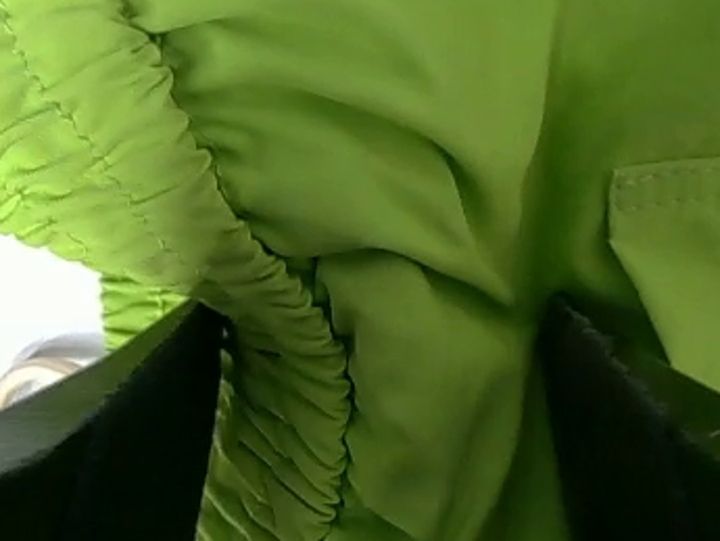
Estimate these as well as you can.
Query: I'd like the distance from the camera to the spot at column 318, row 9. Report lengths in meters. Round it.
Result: About 0.14 m
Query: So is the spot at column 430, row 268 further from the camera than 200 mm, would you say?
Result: No
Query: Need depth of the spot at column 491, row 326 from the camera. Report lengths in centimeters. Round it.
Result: About 16 cm
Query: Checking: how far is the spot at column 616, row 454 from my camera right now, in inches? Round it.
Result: About 5 in
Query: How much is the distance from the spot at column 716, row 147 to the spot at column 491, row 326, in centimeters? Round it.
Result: About 5 cm
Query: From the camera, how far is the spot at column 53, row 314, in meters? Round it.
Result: About 0.20 m
